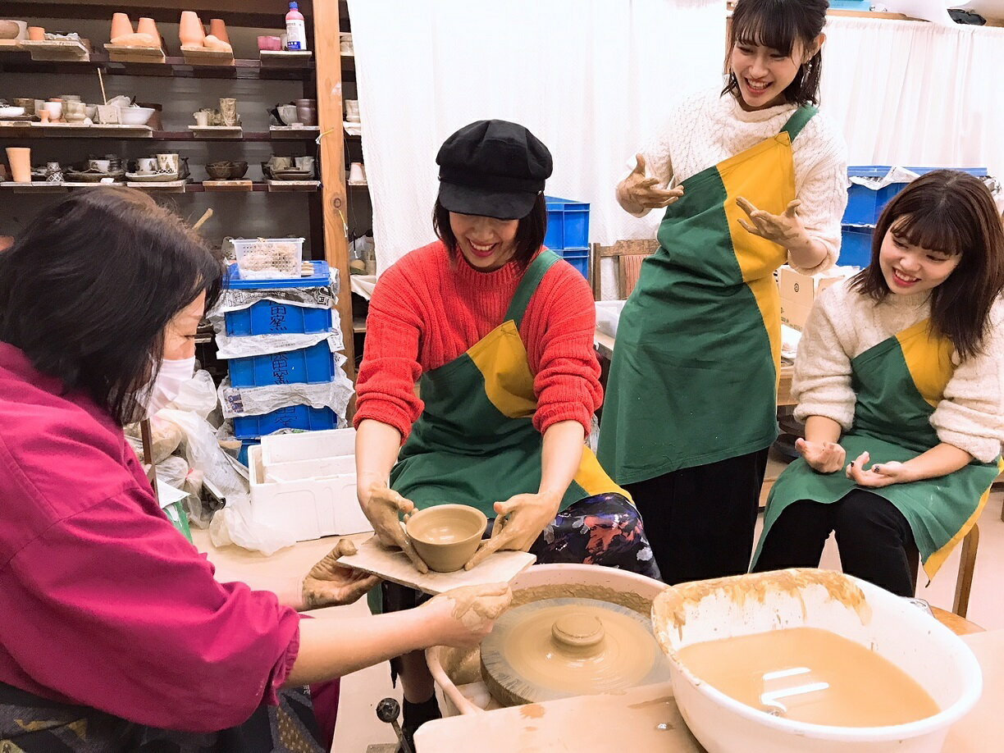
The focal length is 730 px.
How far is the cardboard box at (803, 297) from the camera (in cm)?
323.0
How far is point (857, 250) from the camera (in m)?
3.998
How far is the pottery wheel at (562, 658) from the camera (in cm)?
122.8
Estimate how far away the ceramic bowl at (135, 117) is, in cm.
366.6
